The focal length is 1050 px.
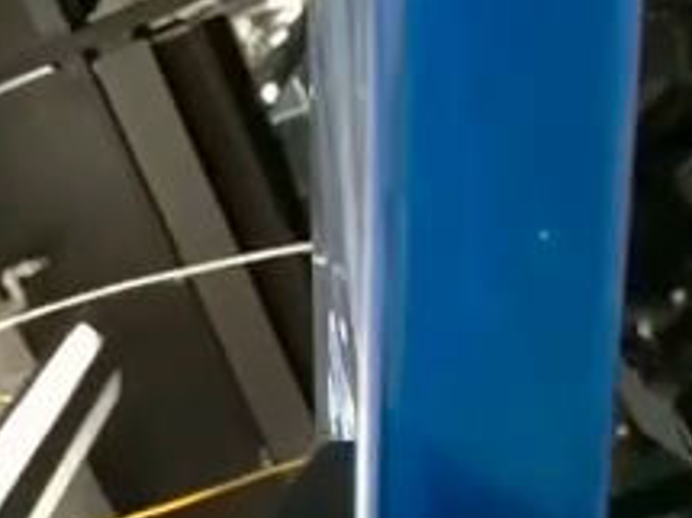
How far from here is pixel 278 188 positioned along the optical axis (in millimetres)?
3745

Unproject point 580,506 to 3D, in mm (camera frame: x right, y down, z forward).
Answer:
(13, 13, 57)

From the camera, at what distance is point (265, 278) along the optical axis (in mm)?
3739

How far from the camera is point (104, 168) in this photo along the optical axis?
12.146ft

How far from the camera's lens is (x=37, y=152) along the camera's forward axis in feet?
12.183

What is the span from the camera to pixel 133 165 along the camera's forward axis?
3.692 m

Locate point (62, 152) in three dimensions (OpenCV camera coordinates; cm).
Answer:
(-101.9, -37.8, 370.4)

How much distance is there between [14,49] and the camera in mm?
3632

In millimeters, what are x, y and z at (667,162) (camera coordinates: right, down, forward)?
(139, -41, 463)

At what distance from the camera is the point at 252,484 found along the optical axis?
3949 mm

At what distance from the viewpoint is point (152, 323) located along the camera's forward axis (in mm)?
3820

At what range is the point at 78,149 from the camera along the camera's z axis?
369.6cm
